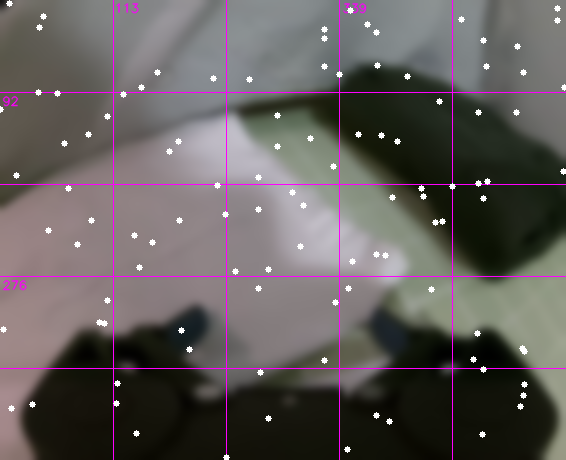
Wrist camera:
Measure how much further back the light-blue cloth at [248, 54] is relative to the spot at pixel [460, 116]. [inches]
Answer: 2 inches farther.
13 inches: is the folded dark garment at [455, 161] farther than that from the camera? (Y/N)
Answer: N
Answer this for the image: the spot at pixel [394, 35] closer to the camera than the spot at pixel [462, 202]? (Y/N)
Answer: N
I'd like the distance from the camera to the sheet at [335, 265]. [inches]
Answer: It's 6 inches away.
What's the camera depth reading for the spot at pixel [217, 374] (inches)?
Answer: Depth: 5 inches.
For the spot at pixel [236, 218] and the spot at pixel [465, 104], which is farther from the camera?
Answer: The spot at pixel [465, 104] lies farther out.
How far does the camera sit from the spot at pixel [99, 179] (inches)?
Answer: Estimated at 9 inches.
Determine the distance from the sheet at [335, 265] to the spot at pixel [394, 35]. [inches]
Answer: Approximately 11 inches.
